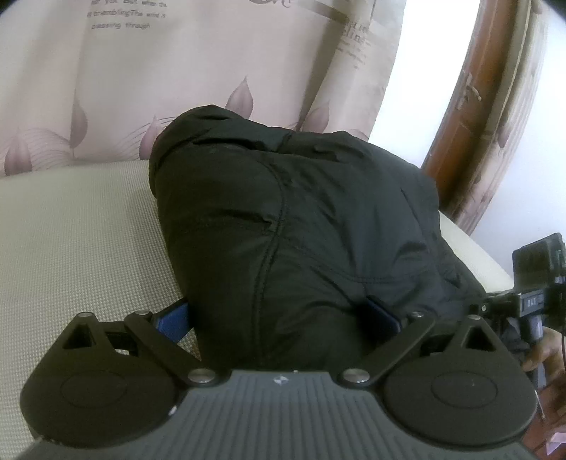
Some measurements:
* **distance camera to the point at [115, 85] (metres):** 0.28
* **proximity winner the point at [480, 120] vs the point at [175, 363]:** point at [175, 363]
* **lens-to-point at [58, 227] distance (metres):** 0.20
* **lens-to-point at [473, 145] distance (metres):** 1.06
